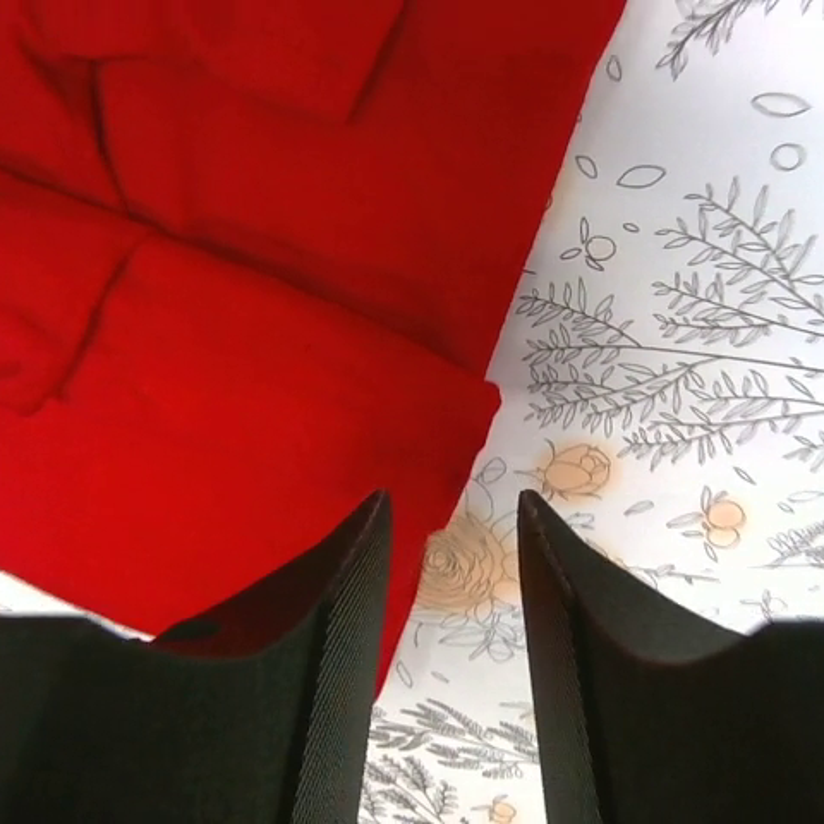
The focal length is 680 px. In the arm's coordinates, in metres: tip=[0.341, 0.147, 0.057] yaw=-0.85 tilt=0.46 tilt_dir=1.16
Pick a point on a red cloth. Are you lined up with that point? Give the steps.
Red cloth: at (224, 232)
Where the gripper would land: (475, 451)
Offset right in the picture ≈ -0.068 m
Offset up in the picture ≈ 0.050 m
Picture right, in the arm's axes = (cos(yaw), sin(yaw)) = (cos(-0.85), sin(-0.85)) = (0.660, -0.751)
Picture up, in the arm's axes = (-sin(yaw), cos(yaw)) = (0.751, 0.660)
Move = offset right × picture right + offset up × picture up = -0.068 × (0.660, -0.751) + 0.050 × (0.751, 0.660) = (-0.007, 0.084) m
Goal = tip + move = (0.341, 0.147) + (-0.007, 0.084) = (0.334, 0.231) m
Distance to move = √((-0.007)² + 0.084²) = 0.084 m
Lined up (within 0.02 m)? 0.084 ≥ 0.02, so no
